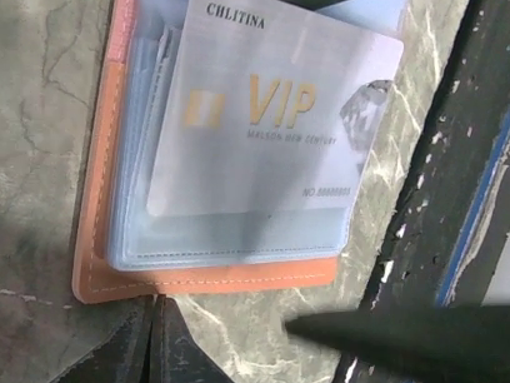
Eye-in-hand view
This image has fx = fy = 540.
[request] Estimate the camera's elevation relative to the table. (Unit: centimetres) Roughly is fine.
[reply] It's 11 centimetres up.
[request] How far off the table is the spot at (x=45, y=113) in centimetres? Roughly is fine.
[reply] Its height is 0 centimetres.
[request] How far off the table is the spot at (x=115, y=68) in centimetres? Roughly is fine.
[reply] It's 0 centimetres up.
